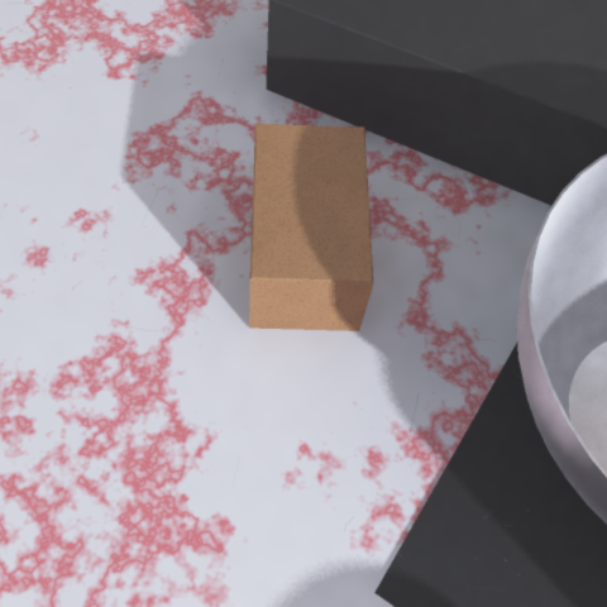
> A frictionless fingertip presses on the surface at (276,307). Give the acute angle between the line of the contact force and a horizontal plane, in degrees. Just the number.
0
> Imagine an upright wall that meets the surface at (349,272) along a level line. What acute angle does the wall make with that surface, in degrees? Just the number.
90
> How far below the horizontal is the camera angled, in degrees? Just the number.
61
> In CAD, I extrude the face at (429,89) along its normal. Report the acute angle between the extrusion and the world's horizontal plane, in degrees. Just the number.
0
